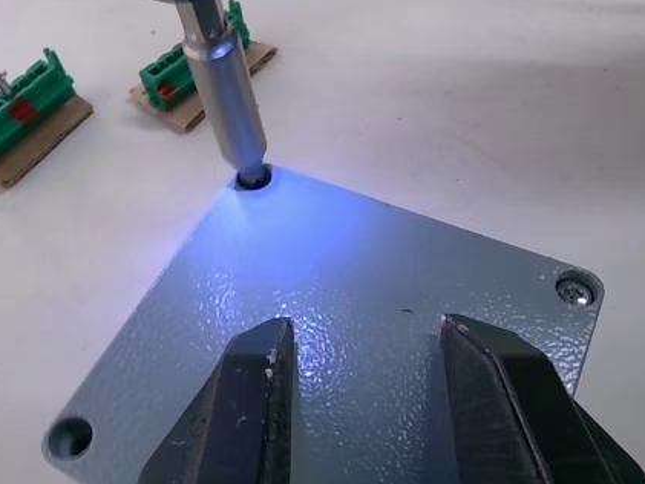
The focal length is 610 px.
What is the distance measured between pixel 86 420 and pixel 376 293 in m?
0.055

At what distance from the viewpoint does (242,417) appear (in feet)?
0.224

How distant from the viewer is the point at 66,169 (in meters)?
0.213

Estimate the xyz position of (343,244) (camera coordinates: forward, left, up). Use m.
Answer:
(0.116, -0.004, -0.001)

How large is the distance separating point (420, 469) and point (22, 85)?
0.615 ft

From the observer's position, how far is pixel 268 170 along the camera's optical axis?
12.7 cm

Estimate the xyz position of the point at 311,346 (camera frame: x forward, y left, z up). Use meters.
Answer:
(0.104, 0.002, -0.018)

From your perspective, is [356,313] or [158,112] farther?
[158,112]

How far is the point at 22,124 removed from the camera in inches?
8.18

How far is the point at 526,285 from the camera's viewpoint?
109mm

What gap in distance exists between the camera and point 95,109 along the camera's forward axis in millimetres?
230

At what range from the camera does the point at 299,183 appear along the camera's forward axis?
0.411 feet

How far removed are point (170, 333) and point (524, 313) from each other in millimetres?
63

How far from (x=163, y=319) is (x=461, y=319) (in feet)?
0.176

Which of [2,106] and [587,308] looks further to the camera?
[2,106]

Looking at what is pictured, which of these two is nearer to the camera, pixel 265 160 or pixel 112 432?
pixel 112 432

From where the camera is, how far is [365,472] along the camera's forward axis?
91mm

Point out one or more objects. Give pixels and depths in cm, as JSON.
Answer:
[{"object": "lid", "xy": [340, 382], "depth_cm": 10.1}]
